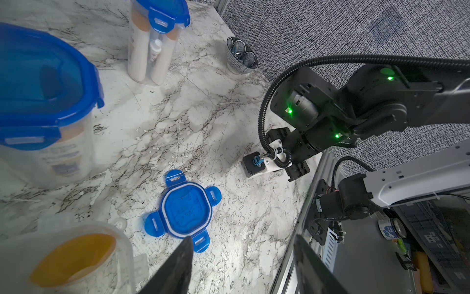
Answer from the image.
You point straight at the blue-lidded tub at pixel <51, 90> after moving 135 mm to the left and 71 mm up.
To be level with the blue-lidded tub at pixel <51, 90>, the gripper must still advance 61 mm.
